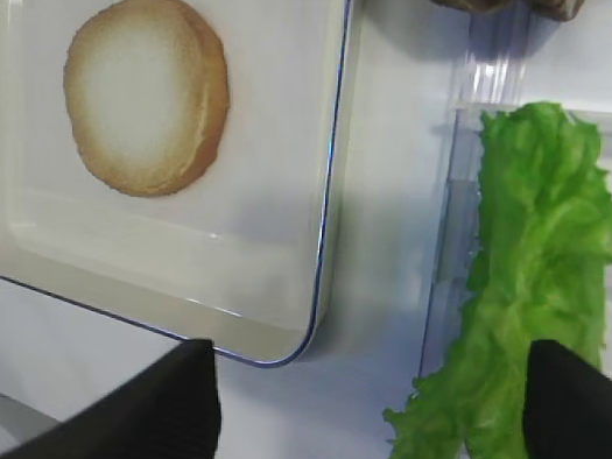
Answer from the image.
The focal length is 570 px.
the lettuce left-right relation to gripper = right
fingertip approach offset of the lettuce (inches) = 1.1
